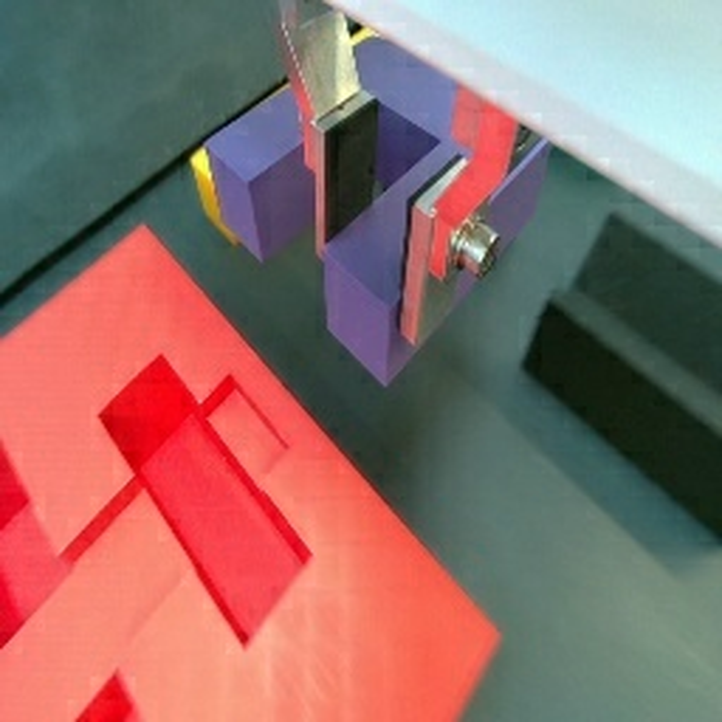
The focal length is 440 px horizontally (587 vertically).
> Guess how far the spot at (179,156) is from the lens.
About 13.9 in from the camera.
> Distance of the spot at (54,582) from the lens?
Looks like 8.1 in.
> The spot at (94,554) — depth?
7.0 in from the camera.
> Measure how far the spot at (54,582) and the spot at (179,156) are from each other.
9.9 in or so.
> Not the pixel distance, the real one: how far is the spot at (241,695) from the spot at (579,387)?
Approximately 7.7 in.
